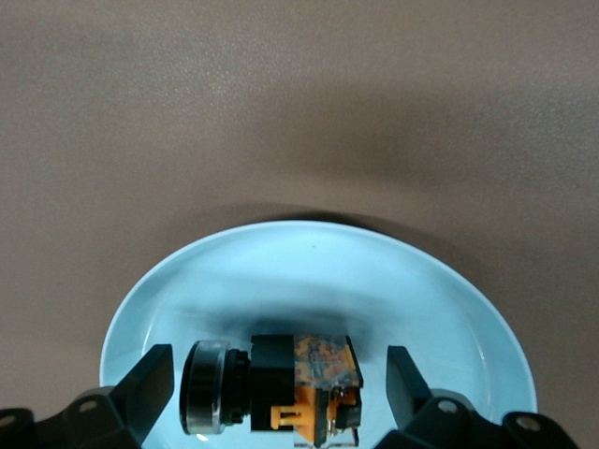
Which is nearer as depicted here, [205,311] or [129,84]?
[129,84]

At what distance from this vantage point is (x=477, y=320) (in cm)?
13.8

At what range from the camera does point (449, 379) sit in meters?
0.155

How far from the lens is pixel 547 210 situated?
0.136 meters

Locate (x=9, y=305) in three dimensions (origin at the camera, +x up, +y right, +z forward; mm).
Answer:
(-37, -142, 175)

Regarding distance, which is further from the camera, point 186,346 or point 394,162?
point 186,346

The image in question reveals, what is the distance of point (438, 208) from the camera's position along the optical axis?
0.457 ft

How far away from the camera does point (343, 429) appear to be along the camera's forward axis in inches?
5.23

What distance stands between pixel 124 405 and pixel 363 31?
0.479ft

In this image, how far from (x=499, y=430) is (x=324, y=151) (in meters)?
0.104

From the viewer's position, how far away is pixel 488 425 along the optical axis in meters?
0.103

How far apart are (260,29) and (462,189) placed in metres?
0.094

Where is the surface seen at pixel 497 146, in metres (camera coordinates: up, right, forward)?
(0.030, 0.071, 0.130)

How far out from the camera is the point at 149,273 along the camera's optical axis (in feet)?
0.466

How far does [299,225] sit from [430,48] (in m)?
0.076

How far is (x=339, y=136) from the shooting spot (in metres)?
0.135

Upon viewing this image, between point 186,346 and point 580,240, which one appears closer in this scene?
point 580,240

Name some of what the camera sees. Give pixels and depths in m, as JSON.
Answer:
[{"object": "orange switch", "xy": [303, 383], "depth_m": 0.129}, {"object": "light blue plate", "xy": [309, 262], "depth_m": 0.144}]
